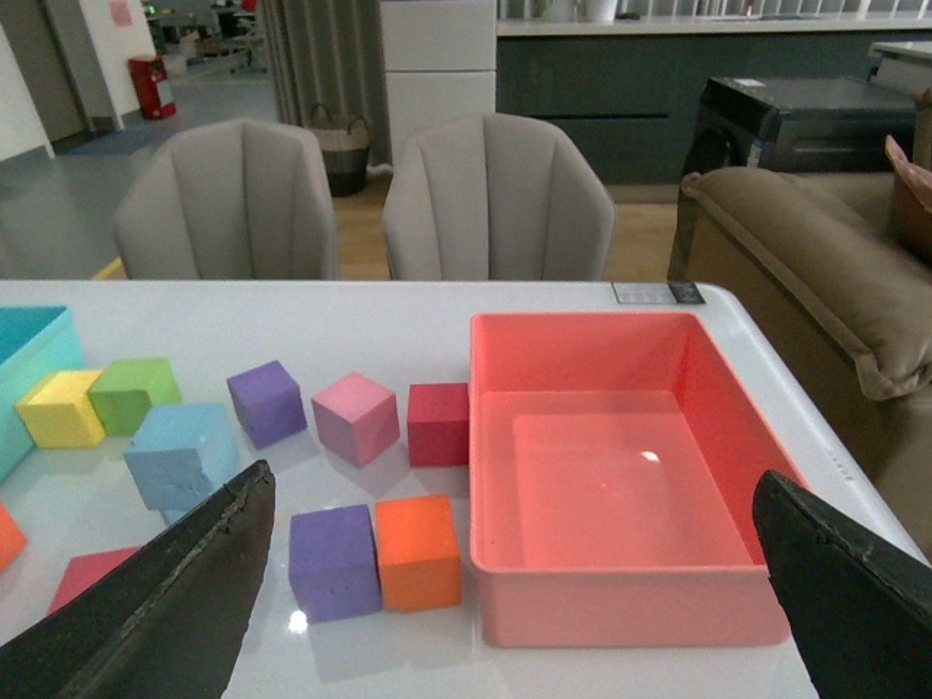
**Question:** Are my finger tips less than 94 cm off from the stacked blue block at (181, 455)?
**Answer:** yes

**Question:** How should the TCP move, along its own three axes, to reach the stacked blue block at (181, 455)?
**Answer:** left 23.7 cm / down 22.9 cm / forward 28.2 cm

